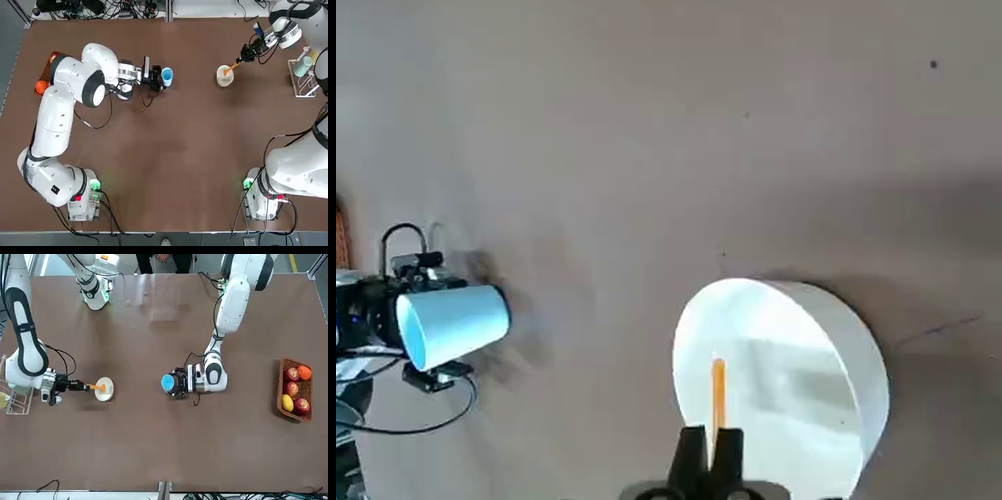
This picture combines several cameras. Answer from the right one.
1. how wide would u say the blue cup near (450, 325) is
[cm]
Approx. 6.4 cm
2. From the image, estimate how long the blue cup near (450, 325) really is. [cm]
Approx. 10.7 cm
3. Of the blue cup near (450, 325) and the brush near (719, 401), which has the smaller depth?
The brush
